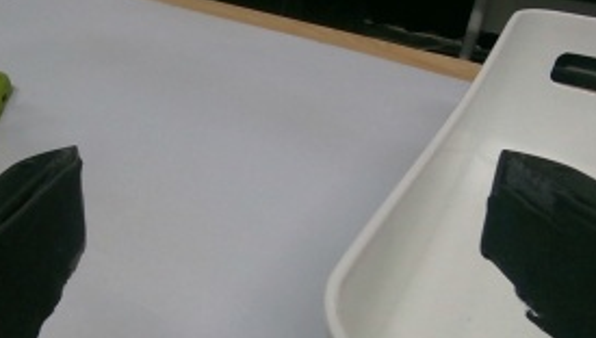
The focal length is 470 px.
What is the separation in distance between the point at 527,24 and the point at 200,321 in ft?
0.815

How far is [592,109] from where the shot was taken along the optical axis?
0.306 m

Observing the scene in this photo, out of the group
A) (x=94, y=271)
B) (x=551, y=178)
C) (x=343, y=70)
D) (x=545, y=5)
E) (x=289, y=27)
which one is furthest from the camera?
(x=545, y=5)

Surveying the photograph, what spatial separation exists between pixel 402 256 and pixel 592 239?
0.121m

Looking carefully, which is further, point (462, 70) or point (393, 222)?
point (462, 70)

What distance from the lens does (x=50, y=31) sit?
0.456m

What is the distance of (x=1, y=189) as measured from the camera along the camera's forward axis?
0.228ft

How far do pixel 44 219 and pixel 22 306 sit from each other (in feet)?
0.045

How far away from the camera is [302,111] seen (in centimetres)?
36.4

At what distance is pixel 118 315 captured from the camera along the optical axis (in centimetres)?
20.4

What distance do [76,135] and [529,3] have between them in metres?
1.626

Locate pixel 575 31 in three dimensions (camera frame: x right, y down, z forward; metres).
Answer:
(0.158, -0.080, 0.290)

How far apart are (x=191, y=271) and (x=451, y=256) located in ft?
0.430

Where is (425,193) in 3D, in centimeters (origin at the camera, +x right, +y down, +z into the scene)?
(4.6, 0.9, 18.3)

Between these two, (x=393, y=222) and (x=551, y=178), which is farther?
(x=393, y=222)

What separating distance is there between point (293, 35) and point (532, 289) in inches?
17.26

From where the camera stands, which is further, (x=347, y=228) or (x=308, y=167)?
(x=308, y=167)

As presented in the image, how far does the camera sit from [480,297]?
23.4 centimetres

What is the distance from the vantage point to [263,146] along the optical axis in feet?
1.054

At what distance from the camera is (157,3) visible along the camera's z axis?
0.551 meters

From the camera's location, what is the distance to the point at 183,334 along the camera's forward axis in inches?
7.92

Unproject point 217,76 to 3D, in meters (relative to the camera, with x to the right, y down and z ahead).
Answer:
(-0.070, -0.080, 0.400)

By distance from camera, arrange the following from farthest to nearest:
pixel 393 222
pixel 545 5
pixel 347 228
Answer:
pixel 545 5 > pixel 347 228 > pixel 393 222
